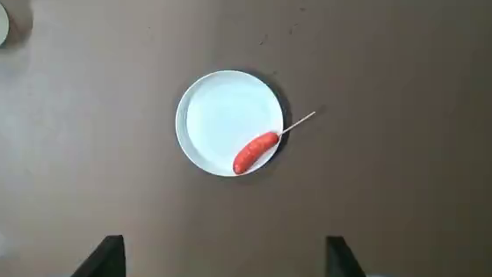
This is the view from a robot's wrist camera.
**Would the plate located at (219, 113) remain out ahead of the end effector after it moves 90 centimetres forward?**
no

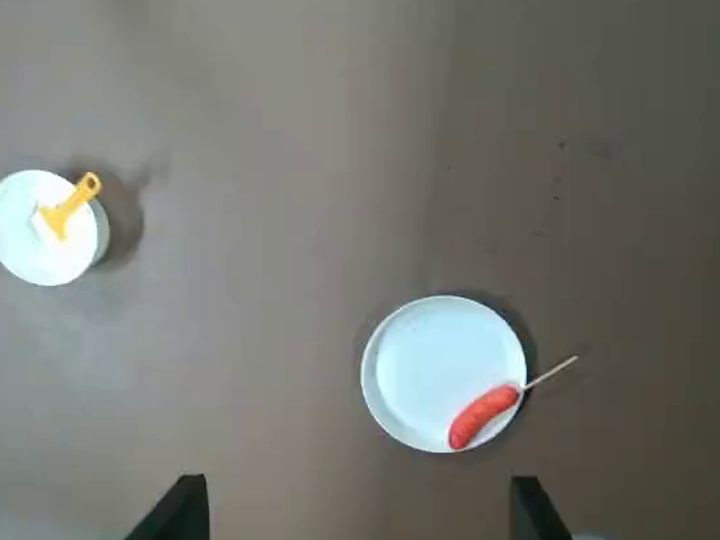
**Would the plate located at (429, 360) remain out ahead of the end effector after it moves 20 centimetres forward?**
yes

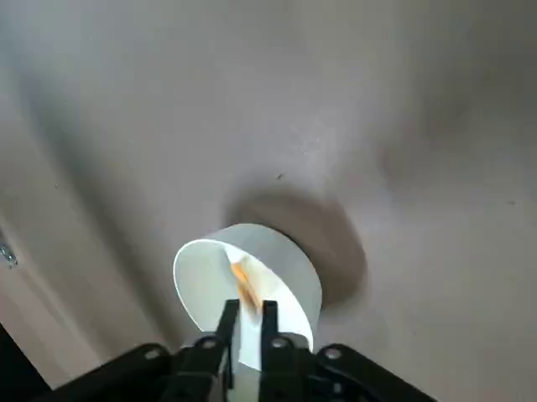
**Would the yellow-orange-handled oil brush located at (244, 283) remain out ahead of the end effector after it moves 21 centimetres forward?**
no

